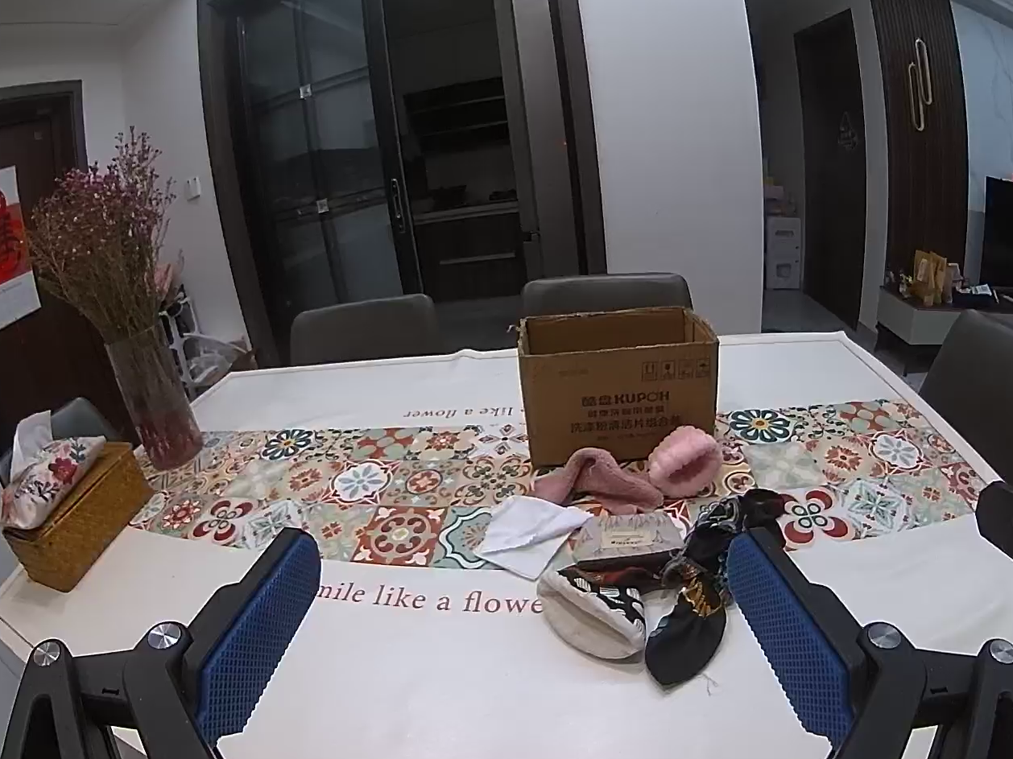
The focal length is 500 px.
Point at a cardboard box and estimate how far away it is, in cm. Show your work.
Location: (602, 379)
Edge pixels: (522, 393), (717, 377)
Apparent span = √((717 - 522)² + (393 - 377)²) = 196 px
Physical span ≈ 22.6 cm
Depth = focal length · physical span / apparent span = 500 · 22.6 / 196 = 57.7 cm
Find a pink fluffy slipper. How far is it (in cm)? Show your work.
Location: (683, 463)
Edge pixels: (659, 489), (711, 437)
Apparent span = √((711 - 659)² + (489 - 437)²) = 74 px
Physical span ≈ 7.9 cm
Depth = focal length · physical span / apparent span = 500 · 7.9 / 74 = 53.4 cm
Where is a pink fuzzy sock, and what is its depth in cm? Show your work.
Location: (593, 474)
Edge pixels: (553, 472), (658, 490)
Apparent span = √((658 - 553)² + (490 - 472)²) = 107 px
Physical span ≈ 11.7 cm
Depth = focal length · physical span / apparent span = 500 · 11.7 / 107 = 54.7 cm
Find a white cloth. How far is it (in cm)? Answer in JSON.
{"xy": [527, 532], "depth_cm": 49.4}
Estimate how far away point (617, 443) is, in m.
0.59
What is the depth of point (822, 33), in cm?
218.3
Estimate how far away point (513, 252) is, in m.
3.61
